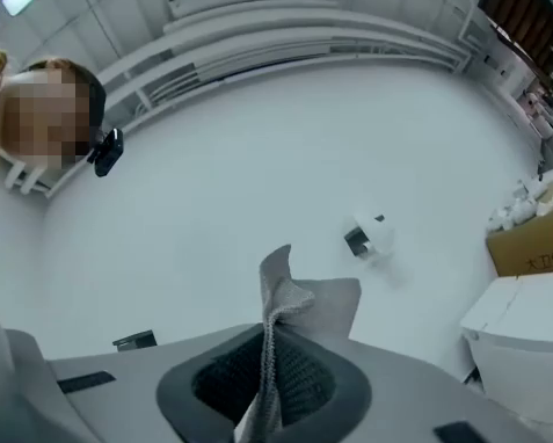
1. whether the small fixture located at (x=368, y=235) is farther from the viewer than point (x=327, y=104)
Nope.
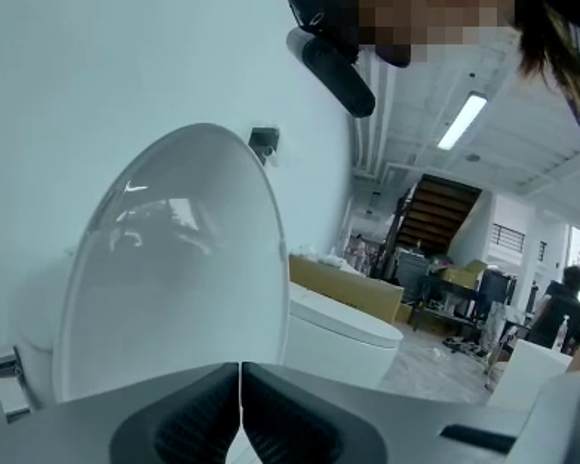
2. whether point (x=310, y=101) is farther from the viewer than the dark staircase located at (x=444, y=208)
Nope.
